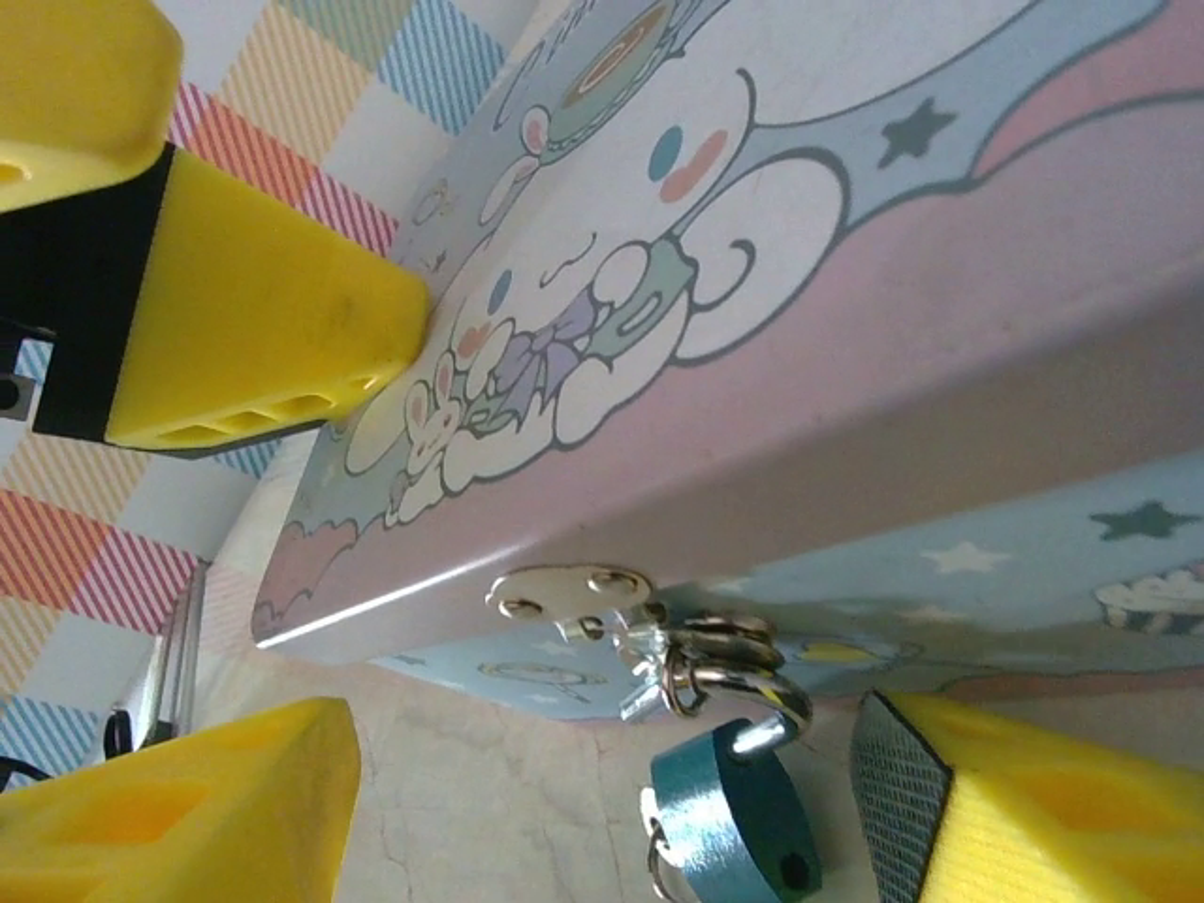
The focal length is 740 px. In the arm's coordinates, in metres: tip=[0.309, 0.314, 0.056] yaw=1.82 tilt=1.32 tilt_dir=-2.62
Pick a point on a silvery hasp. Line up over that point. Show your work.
Silvery hasp: at (565, 593)
Going straight down, the gripper lands at: (715, 773)
Gap right in the picture ≈ 0.015 m, ignoring height (the point only appears left of the landing spot because of the viewpoint)
Gap up in the picture ≈ 0.006 m
Picture right, in the arm's axes = (cos(yaw), sin(yaw)) = (cos(1.82), sin(1.82)) = (-0.247, 0.969)
Picture up, in the arm's axes = (-sin(yaw), cos(yaw)) = (-0.969, -0.247)
Move = gap right × picture right + gap up × picture up = 0.015 × (-0.247, 0.969) + 0.006 × (-0.969, -0.247) = (-0.010, 0.013) m
New position = tip + move = (0.309, 0.314) + (-0.010, 0.013) = (0.299, 0.327) m
Length of the move = √((-0.010)² + 0.013²) = 0.016 m
Lined up before moving (within 0.02 m)? 0.016 < 0.02, so yes
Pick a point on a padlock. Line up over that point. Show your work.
Padlock: at (725, 828)
Going straight down, the gripper lands at: (715, 773)
Gap right in the picture ≈ -0.001 m
Gap up in the picture ≈ -0.007 m
Picture right, in the arm's axes = (cos(yaw), sin(yaw)) = (cos(1.82), sin(1.82)) = (-0.247, 0.969)
Picture up, in the arm's axes = (-sin(yaw), cos(yaw)) = (-0.969, -0.247)
Move = gap right × picture right + gap up × picture up = -0.001 × (-0.247, 0.969) + (-0.007) × (-0.969, -0.247) = (0.007, 0.001) m
New position = tip + move = (0.309, 0.314) + (0.007, 0.001) = (0.316, 0.315) m
Length of the move = √(0.007² + 0.001²) = 0.007 m
Lined up before moving (within 0.02 m)? 0.007 < 0.02, so yes
